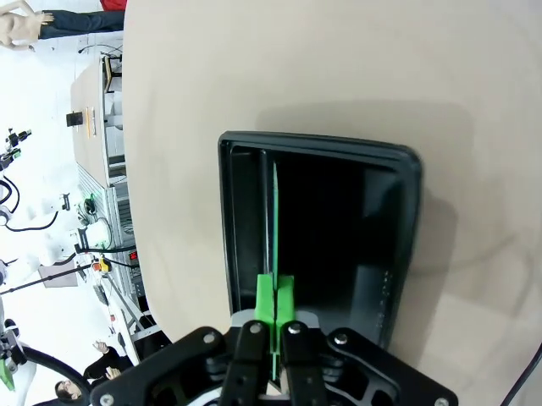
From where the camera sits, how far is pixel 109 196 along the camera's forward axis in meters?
1.294

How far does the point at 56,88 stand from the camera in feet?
7.018

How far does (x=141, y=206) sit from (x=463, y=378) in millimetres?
447

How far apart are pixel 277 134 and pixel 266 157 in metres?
0.047

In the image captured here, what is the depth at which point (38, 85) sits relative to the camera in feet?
6.540

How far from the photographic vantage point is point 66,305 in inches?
98.80

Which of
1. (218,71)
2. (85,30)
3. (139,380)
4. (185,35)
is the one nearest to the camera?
(139,380)

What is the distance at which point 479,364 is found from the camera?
0.123 meters

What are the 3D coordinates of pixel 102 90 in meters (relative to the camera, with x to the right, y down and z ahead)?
(-0.722, -0.516, 1.087)

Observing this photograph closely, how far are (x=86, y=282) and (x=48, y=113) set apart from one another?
1567 millimetres

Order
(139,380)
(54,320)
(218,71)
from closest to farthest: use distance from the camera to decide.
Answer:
(139,380) < (218,71) < (54,320)

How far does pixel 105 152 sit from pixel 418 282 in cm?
134.3

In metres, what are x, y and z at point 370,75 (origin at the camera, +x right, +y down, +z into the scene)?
(0.051, -0.070, 0.140)

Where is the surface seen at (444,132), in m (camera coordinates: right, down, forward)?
(0.079, -0.036, 0.120)

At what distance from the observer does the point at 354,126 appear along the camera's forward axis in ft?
0.509

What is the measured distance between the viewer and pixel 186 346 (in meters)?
0.096

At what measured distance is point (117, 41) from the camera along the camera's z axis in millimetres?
2434

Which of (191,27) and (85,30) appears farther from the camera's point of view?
(85,30)

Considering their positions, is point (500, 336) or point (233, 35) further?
point (233, 35)

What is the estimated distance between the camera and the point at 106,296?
5.639 feet

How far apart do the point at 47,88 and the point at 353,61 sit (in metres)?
3.032

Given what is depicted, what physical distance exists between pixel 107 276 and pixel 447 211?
193.8cm
